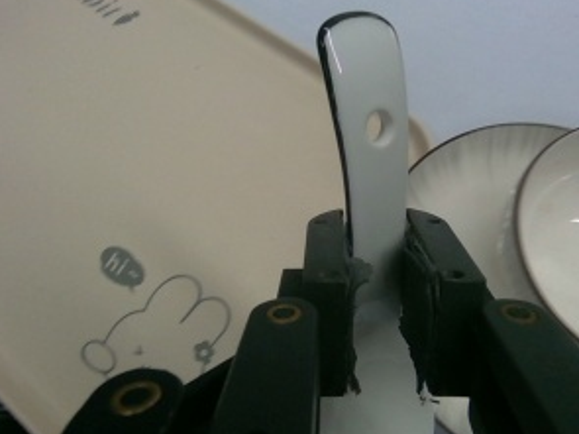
how far away is the white ribbed plate at (470,171) from the camera in this shot
[cm] Answer in JSON. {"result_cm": 24.4}
Okay, the white ceramic spoon at (368,112) versus the point at (83,156): which one's closer to the camera? Answer in JSON. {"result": "white ceramic spoon at (368,112)"}
Work out how far the point at (534,334) is from the white ceramic spoon at (368,112). [cm] Answer in JSON. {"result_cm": 4.9}
i need the depth for the point at (52,46)
[cm] Answer in JSON. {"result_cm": 33.2}
